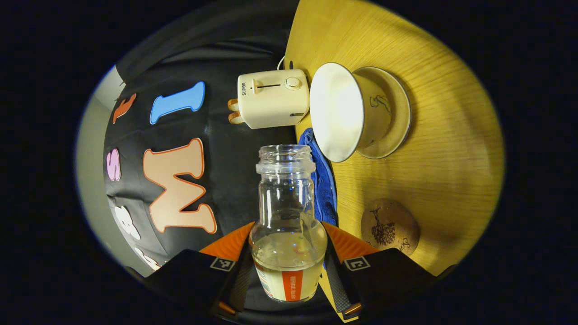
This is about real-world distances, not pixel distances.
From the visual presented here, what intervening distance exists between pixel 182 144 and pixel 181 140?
0.02 meters

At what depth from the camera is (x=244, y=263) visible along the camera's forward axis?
6.9 cm

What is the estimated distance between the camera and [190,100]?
0.40 meters

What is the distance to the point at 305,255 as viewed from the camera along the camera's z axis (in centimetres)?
7.7

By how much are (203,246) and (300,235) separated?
531 millimetres

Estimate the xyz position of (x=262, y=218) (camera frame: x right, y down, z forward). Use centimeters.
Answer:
(-1.9, 4.2, 9.2)

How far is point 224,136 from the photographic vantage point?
0.43 metres

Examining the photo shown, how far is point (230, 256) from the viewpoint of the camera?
69mm

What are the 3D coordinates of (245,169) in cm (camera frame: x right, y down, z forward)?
(-14.1, 1.8, 44.9)

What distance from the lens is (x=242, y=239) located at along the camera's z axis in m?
0.09

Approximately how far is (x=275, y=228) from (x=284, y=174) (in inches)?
1.65

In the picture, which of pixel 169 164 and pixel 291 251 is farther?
pixel 169 164

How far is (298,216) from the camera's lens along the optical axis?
0.09m

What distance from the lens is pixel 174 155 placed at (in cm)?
37.9

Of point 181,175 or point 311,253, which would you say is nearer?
point 311,253

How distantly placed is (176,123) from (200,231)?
0.46 metres
